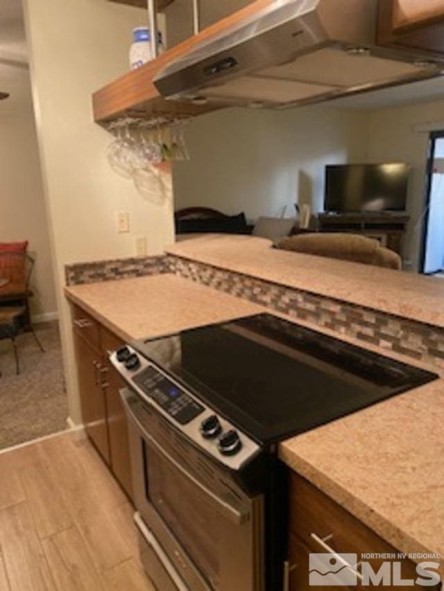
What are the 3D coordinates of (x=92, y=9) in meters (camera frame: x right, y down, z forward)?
(-0.62, -1.37, 2.14)

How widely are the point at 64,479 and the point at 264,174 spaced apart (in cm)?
509

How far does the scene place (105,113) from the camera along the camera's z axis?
6.84 feet

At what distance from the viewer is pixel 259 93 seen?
150cm

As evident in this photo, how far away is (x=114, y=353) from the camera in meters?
1.48

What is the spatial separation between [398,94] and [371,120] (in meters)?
1.54

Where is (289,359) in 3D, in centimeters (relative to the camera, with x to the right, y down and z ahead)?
(20, 19, 132)

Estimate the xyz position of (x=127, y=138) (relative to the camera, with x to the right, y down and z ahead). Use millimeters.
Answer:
(-497, -827, 2352)

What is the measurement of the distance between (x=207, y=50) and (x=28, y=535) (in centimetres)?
193

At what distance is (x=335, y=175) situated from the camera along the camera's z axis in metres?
6.96

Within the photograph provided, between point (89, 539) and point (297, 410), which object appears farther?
point (89, 539)

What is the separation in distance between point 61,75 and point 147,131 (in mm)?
482

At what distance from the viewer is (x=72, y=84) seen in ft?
7.14

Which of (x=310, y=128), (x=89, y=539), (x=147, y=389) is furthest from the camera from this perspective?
(x=310, y=128)

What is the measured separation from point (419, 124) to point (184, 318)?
6.49 metres

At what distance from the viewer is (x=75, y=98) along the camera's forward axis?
219cm

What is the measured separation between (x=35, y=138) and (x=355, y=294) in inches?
169

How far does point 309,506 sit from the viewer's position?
2.88 feet

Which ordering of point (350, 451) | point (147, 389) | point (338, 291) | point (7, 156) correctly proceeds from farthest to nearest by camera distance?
point (7, 156)
point (338, 291)
point (147, 389)
point (350, 451)

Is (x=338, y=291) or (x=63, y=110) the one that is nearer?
(x=338, y=291)

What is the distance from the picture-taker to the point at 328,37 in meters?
0.88

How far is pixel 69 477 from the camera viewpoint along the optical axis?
221cm

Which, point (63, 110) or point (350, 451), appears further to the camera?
point (63, 110)
